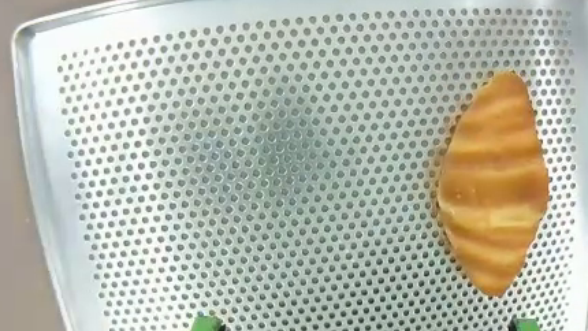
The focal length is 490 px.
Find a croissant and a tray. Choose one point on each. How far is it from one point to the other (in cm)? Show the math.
Croissant: at (494, 185), depth ≈ 28.6 cm
Tray: at (242, 167), depth ≈ 30.2 cm
Difference across the image ≈ 15.3 cm
Depth difference = 30.2 − 28.6 = 1.6 cm
Total distance = √(difference across the image² + depth difference²) = √(15.3² + 1.6²) = 15.4 cm
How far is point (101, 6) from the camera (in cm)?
25.5
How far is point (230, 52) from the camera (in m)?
0.286
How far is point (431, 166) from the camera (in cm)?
32.4
